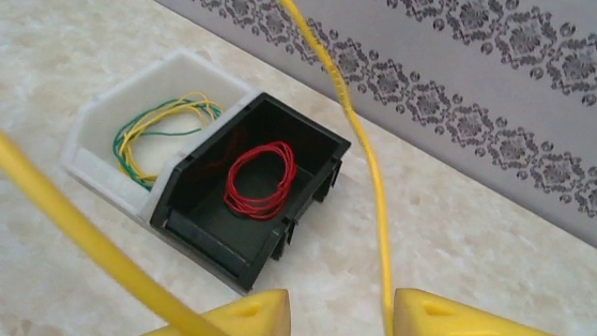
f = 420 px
[request] Would the black bin at [205, 238] come within reach after the fingertips travel 21 cm straight toward it?
[reply] no
[request] Answer left or right: which side of the red coil is the hand on in the photo?
[reply] right
